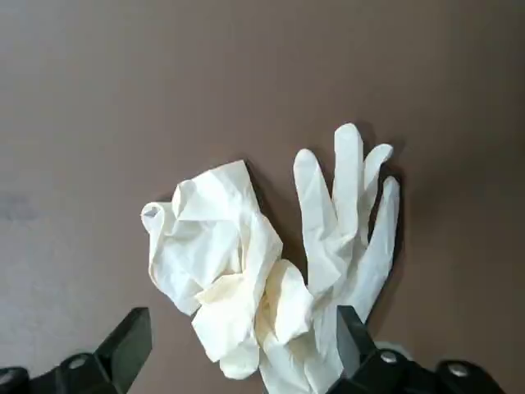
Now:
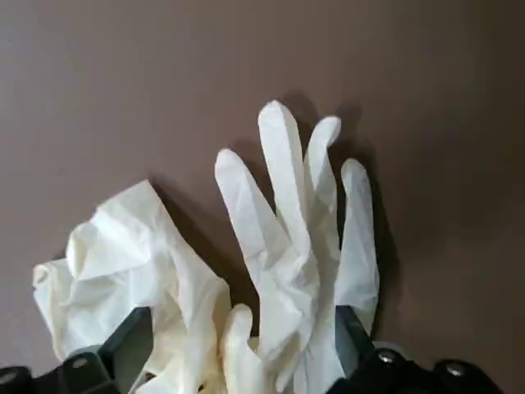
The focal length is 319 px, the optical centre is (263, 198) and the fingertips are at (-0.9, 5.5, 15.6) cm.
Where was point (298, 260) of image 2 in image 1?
[342, 238]
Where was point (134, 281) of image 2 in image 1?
[219, 230]
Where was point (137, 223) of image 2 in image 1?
[234, 189]
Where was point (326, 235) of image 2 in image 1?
[361, 226]
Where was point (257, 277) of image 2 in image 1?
[310, 244]
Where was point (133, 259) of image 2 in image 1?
[220, 214]
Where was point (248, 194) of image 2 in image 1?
[318, 184]
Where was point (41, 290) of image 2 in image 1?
[155, 220]
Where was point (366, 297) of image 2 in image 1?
[380, 275]
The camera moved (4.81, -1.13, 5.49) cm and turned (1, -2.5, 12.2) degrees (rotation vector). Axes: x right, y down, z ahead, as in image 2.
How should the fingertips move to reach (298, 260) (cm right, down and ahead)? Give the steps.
In image 1: (342, 238)
Lens distortion: small
With the camera's turn undone = (342, 238) rotated by (-1, 2.5, -12.2) degrees = (364, 225)
Parallax in x = 364 - 298 = 66 px
Pixels from centre = 364 - 263 = 101 px
Depth = (focal length × move right - pixels from centre × move ahead) / parallax = (319 × 4.81 - 101 × 5.49) / 66 = (1534.39 - 554.49) / 66 = 979.9 / 66 = 14.8 cm
Right of the camera = (x - centre x) × depth / focal length = (298 - 263) × 14.8 / 319 = 1.6 cm
Down from the camera = (y - centre y) × depth / focal length = (260 - 198) × 14.8 / 319 = 2.9 cm
Offset = (right, down, depth) - fingertips = (1.6, 2.9, 14.8) - (-0.9, 5.5, 15.6) = (2.5, -2.6, -0.8) cm
Between the fingers? no
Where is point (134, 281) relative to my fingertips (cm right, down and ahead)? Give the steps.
In image 1: (219, 230)
Lens distortion: small
With the camera's turn undone = (219, 230) rotated by (-1, 2.5, -12.2) degrees = (241, 243)
Parallax in x = 241 - 134 = 107 px
Pixels from centre = 241 - 263 = -22 px
Depth = (focal length × move right - pixels from centre × move ahead) / parallax = (319 × 4.81 - (-22) × 5.49) / 107 = (1534.39 - (-120.78)) / 107 = 1655.17 / 107 = 15.5 cm
Right of the camera = (x - centre x) × depth / focal length = (134 - 263) × 15.5 / 319 = -6.3 cm
Down from the camera = (y - centre y) × depth / focal length = (281 - 198) × 15.5 / 319 = 4.0 cm
Offset = (right, down, depth) - fingertips = (-6.3, 4.0, 15.5) - (-0.9, 5.5, 15.6) = (-5.4, -1.5, -0.1) cm
Between the fingers? no
